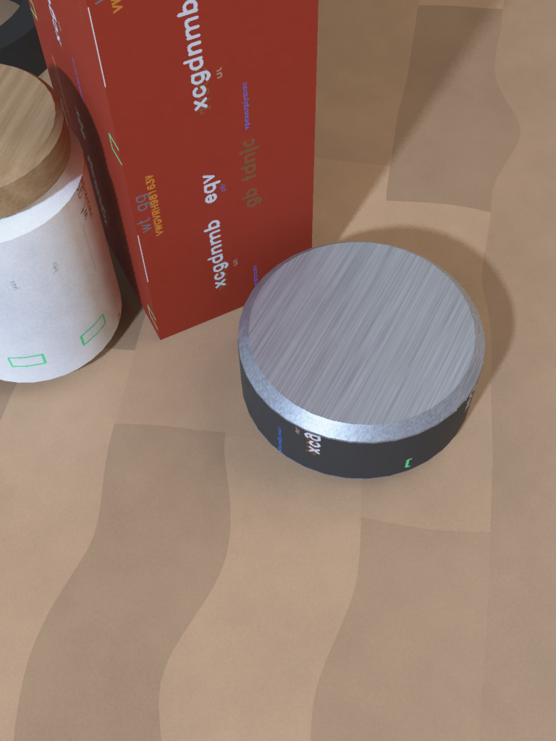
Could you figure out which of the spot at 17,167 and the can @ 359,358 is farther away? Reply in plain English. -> For the spot at 17,167 versus the can @ 359,358, the deeper object is the can @ 359,358.
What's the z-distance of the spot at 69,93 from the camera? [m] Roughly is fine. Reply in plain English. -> Looking through the camera, the spot at 69,93 is about 0.30 m away.
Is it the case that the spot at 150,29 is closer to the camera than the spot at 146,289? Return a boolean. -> true
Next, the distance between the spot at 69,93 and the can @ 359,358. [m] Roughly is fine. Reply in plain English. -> Straight-line distance, the spot at 69,93 to the can @ 359,358: 0.14 m.
